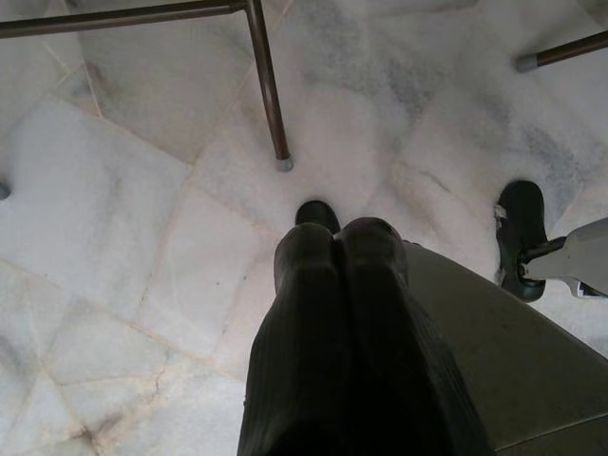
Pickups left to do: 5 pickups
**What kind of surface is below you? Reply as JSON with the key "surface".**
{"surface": "pale marble-like floor"}

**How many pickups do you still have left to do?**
5 pickups

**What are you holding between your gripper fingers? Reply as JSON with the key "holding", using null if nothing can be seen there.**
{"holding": null}

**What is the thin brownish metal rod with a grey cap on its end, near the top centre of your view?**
It looks like a metal leg of a piece of furniture.

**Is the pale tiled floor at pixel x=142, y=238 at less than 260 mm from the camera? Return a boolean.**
false

